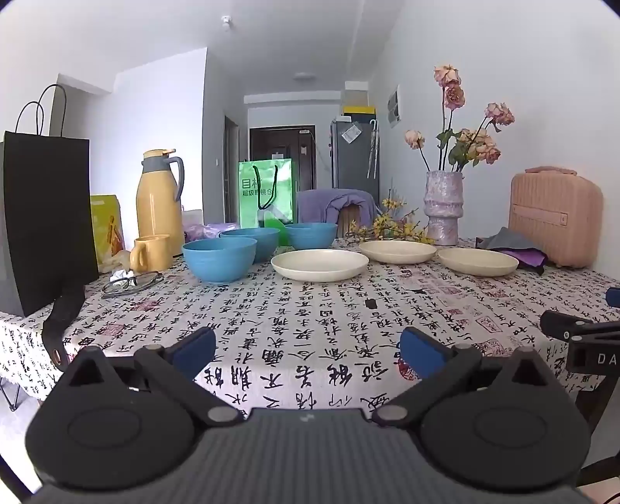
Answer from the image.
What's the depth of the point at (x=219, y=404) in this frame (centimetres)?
Around 6.3 centimetres.

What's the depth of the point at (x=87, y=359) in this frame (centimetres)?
Around 7.0 centimetres.

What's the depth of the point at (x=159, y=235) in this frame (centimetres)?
Around 67.7 centimetres.

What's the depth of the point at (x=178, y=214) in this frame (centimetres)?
Around 77.8 centimetres.

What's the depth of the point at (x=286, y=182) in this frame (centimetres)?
Around 87.2 centimetres.

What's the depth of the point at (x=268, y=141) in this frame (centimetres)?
Around 498.3 centimetres.

